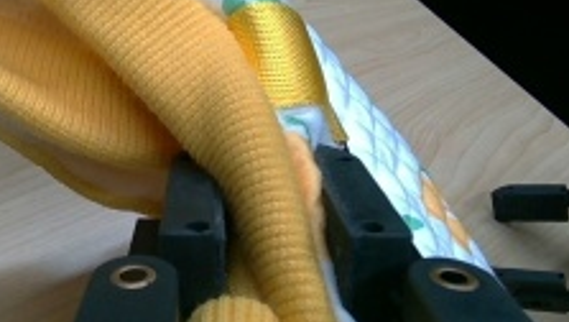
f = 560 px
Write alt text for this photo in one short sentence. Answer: Black gripper fingers around a yellow-orange ribbed fabric, with a shiny gold strip and a pale quilted material behind it.
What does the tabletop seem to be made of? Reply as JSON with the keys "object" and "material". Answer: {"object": "tabletop", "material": "wood or wood-look laminate"}
Estimate depth: the point at pixel (88, 60). No need to be exact. Answer: about 96 mm
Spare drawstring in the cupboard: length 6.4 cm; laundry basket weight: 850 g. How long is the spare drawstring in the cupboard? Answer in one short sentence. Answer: The spare drawstring is 6.4 cm long.
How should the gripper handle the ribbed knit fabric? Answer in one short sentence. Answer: Hold it gently and lift slowly so the knit doesn't snag or stretch.
